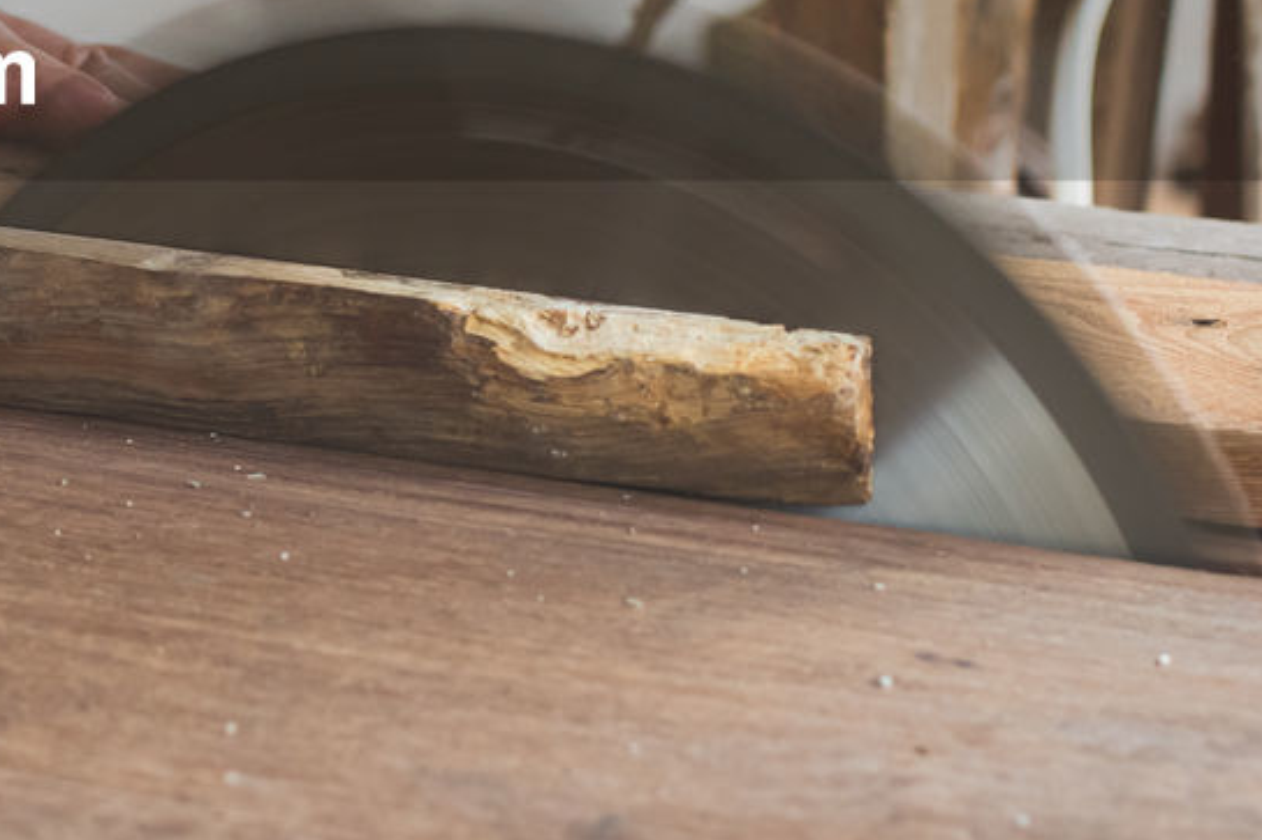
How far from the camera would you say the wooden offcut at x=225, y=341 is?
Answer: 103.8 cm
Work out how far the spinning circular saw blade is from the camera's viewpoint.
Answer: 104.4 cm
